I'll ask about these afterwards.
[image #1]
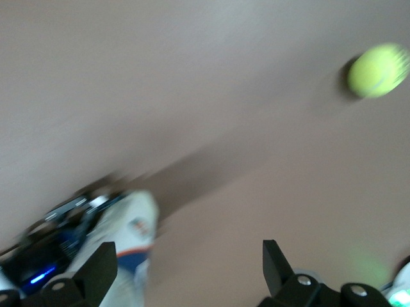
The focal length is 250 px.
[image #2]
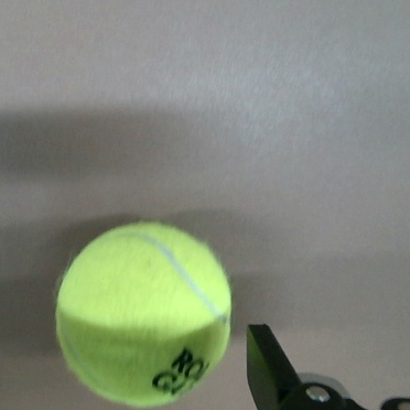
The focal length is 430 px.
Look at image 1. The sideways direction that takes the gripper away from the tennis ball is left.
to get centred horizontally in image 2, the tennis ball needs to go right.
